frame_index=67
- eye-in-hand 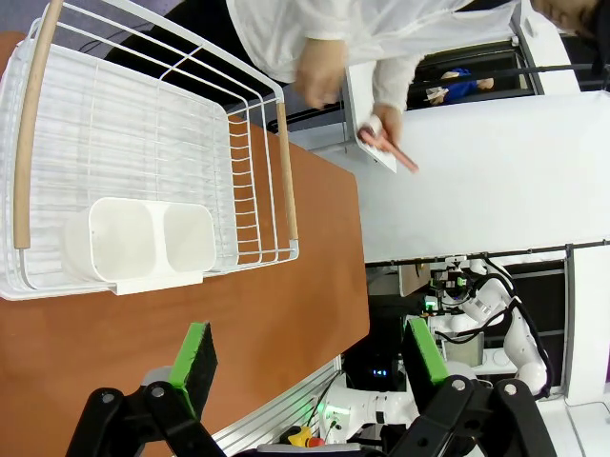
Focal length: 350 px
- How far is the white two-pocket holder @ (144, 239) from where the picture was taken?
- 32.7 centimeters
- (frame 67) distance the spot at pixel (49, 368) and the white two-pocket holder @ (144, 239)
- 20.0 centimeters
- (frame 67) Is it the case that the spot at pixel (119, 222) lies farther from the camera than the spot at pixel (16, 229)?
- yes
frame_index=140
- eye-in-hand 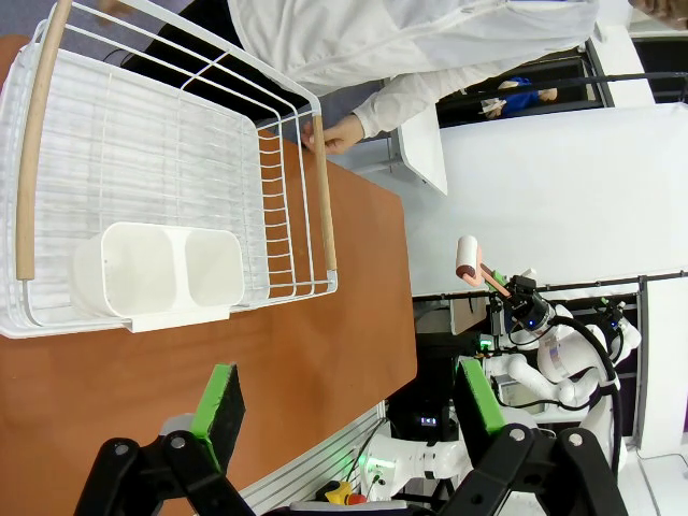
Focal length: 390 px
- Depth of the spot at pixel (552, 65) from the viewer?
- 259.7 centimeters
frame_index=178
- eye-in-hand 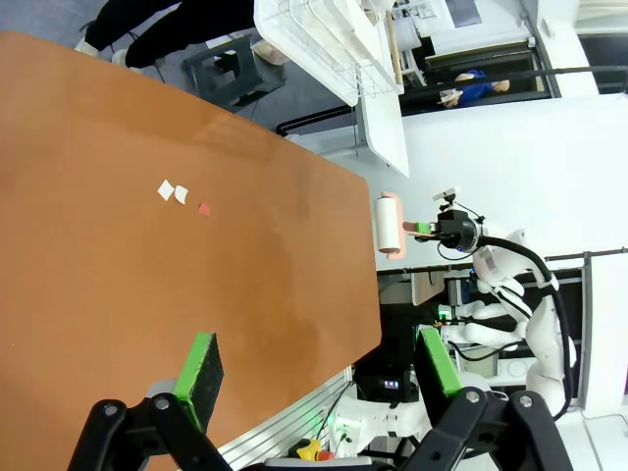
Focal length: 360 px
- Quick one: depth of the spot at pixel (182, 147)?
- 52.5 centimeters
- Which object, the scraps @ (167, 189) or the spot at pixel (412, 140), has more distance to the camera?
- the spot at pixel (412, 140)
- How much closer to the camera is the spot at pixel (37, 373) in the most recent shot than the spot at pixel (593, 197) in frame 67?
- 125.3 centimeters
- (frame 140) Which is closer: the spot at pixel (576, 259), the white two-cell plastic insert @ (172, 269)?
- the white two-cell plastic insert @ (172, 269)
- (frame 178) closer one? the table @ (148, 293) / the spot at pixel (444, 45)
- the table @ (148, 293)
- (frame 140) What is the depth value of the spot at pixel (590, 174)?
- 181.0 centimeters
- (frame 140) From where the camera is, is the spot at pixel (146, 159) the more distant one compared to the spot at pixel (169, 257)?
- yes
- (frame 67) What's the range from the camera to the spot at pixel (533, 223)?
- 170.8 centimeters
